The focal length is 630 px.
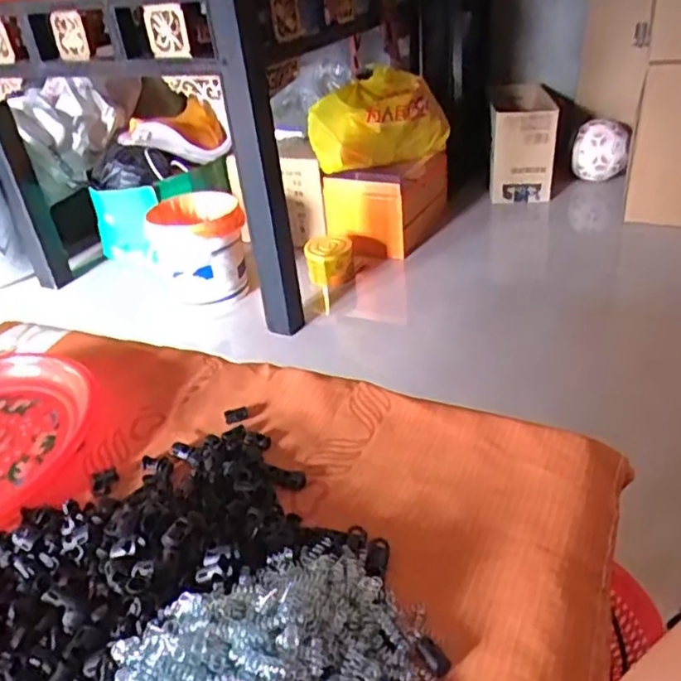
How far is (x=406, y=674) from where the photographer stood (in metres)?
0.340

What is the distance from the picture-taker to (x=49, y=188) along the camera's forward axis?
2.008 meters

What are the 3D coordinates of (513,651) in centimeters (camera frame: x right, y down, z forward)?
(9.6, 17.3, 35.0)

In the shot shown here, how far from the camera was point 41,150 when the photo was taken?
75.21 inches

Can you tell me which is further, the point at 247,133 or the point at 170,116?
the point at 170,116

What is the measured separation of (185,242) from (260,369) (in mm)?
1155

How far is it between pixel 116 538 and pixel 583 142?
2.449 m

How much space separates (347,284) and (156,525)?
59.90 inches

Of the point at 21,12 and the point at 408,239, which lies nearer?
the point at 21,12

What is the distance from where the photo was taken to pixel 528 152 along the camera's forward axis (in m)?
2.245

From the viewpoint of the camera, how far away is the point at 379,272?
1912mm

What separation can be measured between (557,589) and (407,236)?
5.675ft

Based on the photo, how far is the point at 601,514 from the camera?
1.468ft

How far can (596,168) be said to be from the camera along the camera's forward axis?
2.475 metres

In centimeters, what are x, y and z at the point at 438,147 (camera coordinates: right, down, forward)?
(29.2, -57.5, 187.8)

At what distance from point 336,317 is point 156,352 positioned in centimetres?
133.2

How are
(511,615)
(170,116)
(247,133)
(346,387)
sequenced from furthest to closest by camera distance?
(170,116) > (247,133) > (346,387) > (511,615)

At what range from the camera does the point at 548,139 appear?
226.6 centimetres

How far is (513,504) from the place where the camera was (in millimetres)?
443

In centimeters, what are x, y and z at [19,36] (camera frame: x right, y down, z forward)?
(-75.0, -70.9, 147.5)

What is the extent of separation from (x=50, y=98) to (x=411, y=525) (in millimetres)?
2080

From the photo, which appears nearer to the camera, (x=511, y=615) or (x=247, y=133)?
(x=511, y=615)

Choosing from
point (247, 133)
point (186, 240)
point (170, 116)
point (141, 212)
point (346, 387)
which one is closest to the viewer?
point (346, 387)
